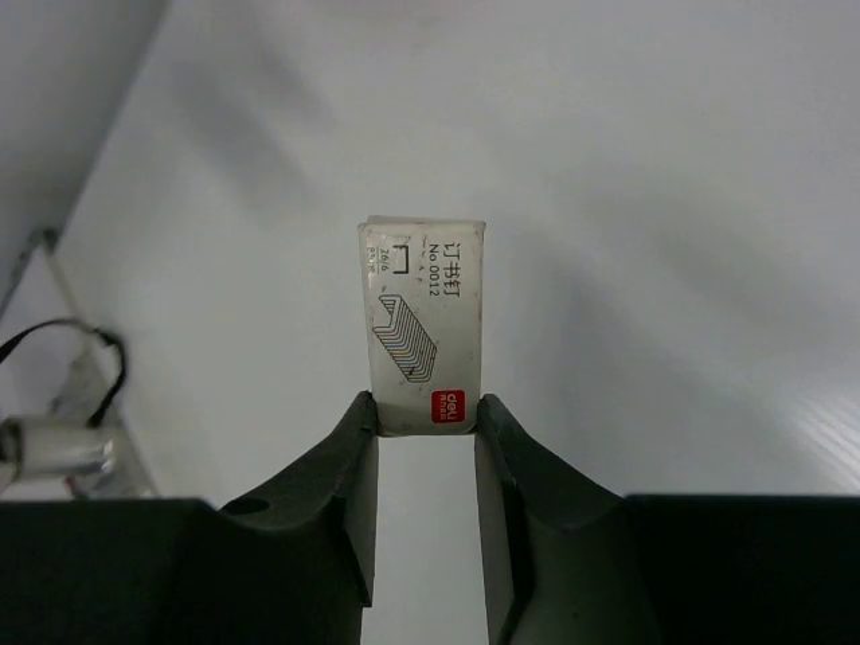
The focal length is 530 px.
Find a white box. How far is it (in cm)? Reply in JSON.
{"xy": [422, 268], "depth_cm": 12.7}
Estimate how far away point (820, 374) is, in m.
0.24
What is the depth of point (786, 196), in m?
0.25
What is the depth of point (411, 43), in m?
0.39
